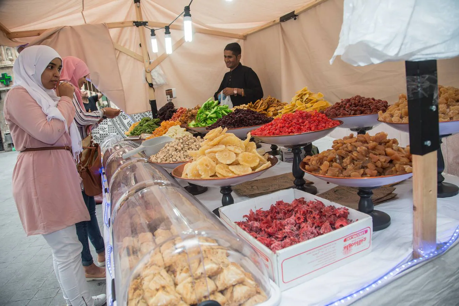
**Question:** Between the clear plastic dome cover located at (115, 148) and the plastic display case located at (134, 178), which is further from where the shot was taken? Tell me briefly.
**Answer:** The clear plastic dome cover, it's more distant.

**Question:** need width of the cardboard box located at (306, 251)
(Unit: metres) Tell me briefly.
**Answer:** It measures about 0.25 m.

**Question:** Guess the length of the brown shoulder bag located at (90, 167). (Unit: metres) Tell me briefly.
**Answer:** Estimated 0.42 m.

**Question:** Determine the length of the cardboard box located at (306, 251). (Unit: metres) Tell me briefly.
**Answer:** Roughly 0.41 m at its longest.

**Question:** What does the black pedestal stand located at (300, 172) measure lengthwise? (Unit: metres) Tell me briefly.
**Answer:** It measures roughly 0.21 m.

